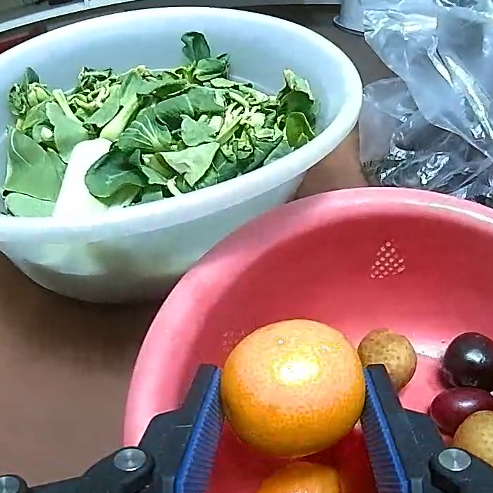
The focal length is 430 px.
With the orange at (294, 383) as the reference, the small brown fruit at (387, 348) lies to the right in the picture.
Along the image's vertical axis, the white tub at (127, 253) is displaced from the orange at (294, 383) in this direction: up.
Distance to the camera of the orange at (294, 383), compared with the white tub at (127, 253): closer.
the depth move for the orange at (294, 383) to reach the small brown fruit at (387, 348), relative to the camera, is farther
